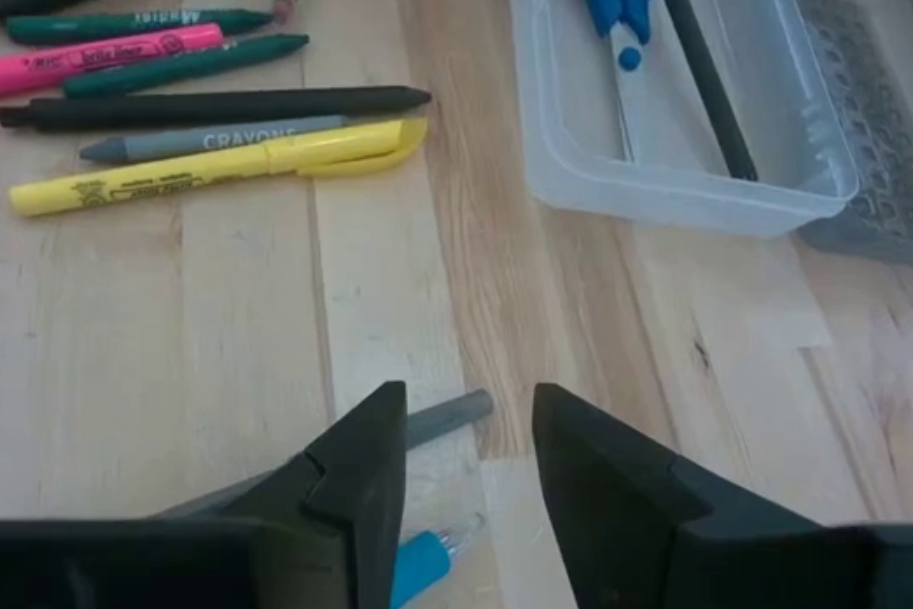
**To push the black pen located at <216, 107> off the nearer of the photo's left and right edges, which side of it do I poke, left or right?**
Right.

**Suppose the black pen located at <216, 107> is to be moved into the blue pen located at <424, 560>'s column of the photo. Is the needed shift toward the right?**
Yes.

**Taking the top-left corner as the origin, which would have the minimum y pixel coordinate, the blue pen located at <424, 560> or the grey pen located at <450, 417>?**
The grey pen.

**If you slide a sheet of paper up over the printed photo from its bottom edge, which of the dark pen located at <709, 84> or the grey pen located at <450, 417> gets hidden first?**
The grey pen.

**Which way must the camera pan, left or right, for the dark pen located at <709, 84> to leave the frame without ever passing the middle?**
Left.

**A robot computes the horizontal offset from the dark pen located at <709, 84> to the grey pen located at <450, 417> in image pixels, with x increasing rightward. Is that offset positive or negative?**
Negative.

